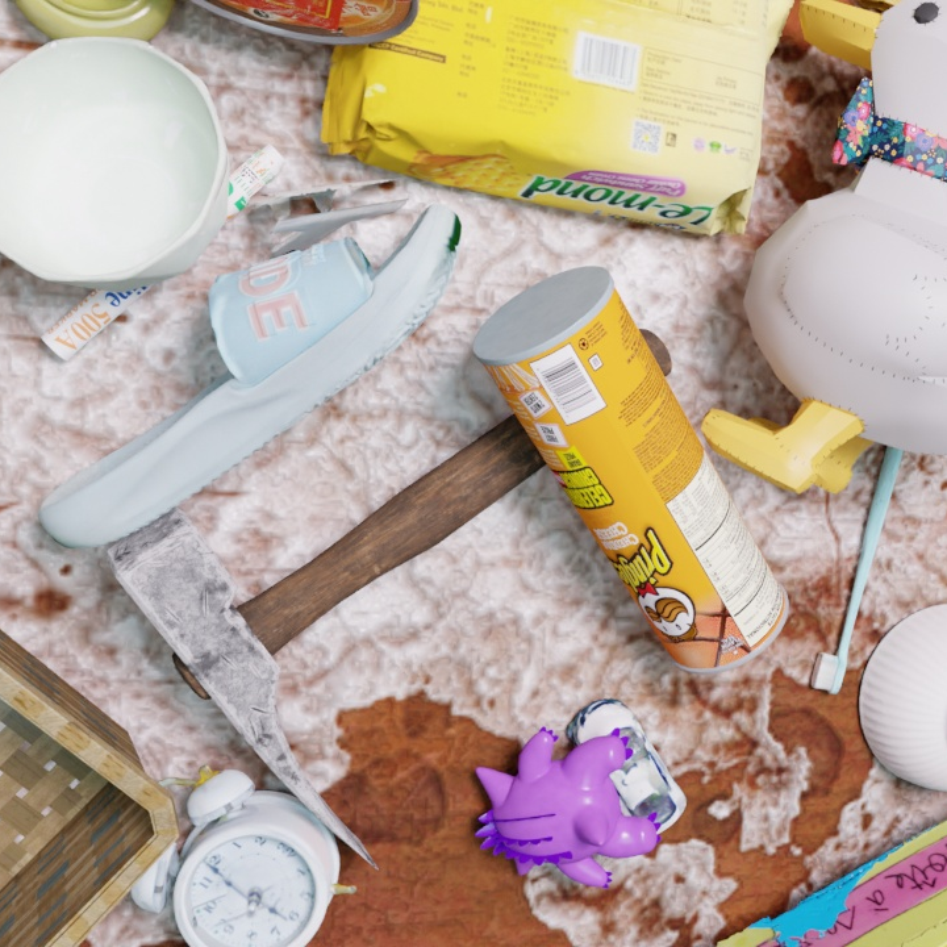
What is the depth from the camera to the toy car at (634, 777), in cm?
69.8
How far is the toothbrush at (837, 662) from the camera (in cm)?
73.3
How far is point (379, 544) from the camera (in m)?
0.626
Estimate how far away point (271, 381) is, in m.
0.540
